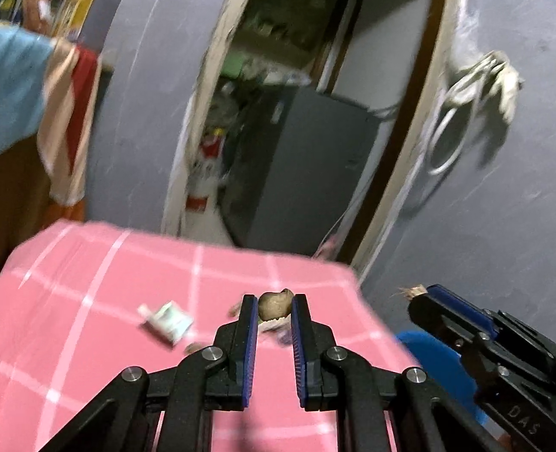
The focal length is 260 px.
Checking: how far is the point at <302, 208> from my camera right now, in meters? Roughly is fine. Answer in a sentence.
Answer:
Judging by eye, the point at <302, 208> is 1.22m from the camera.
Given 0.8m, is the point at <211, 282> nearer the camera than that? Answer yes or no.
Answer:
Yes.
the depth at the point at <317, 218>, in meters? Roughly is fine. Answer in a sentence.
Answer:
From where the picture was taken, the point at <317, 218> is about 1.28m away.
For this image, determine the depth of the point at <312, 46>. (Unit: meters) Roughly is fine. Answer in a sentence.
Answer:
In this image, the depth of the point at <312, 46> is roughly 1.65m.
